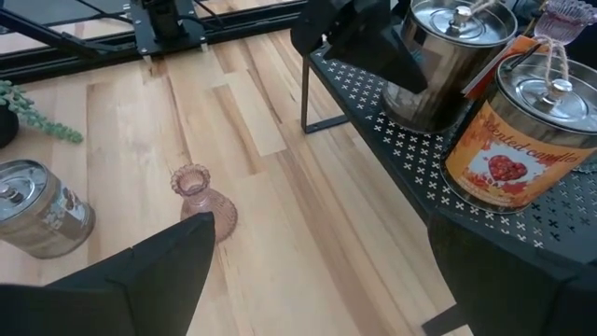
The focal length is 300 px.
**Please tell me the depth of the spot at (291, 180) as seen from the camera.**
Roughly 414 mm.

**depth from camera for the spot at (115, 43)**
Roughly 584 mm.

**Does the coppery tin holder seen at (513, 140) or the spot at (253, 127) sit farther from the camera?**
The spot at (253, 127).

